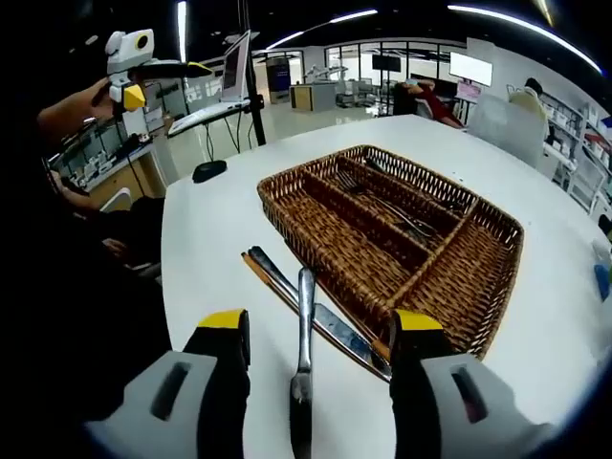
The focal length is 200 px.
The utensil at 304,363 and point 226,238 sit about 0.22 meters from each other.
The camera depth at point 414,71 is 4.31 meters.
The front-to-back separation from the utensil at 304,363 back to point 226,238 is 0.14 meters.
Of point 460,348 and the wicker cutlery tray at 478,311, nearest the camera position is point 460,348.
Of point 369,259 and point 340,203, the one nearer the lens is point 369,259.
From the viewpoint of this photo, point 166,317 is 0.19 meters away.
The Euclidean distance from point 414,71 to the wicker cutlery tray at 478,311 measures 6.83 meters.
